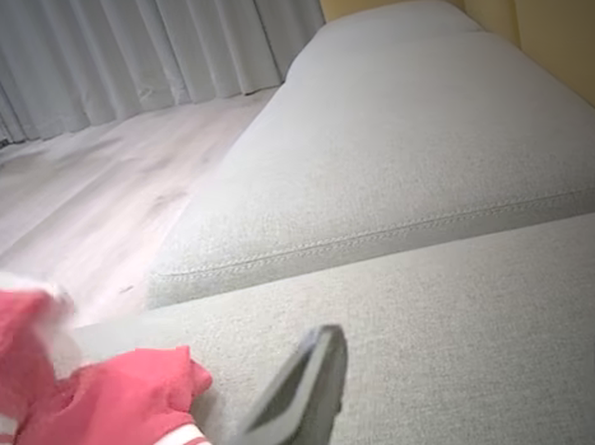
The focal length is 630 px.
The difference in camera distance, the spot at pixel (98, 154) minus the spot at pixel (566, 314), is 288 cm.
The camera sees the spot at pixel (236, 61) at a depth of 375 cm.
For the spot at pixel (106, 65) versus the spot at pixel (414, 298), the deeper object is the spot at pixel (106, 65).
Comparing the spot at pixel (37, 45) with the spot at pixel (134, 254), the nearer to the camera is the spot at pixel (134, 254).
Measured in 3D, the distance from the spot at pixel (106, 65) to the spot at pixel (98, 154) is 89 cm.
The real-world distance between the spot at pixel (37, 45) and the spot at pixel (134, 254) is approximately 252 cm.
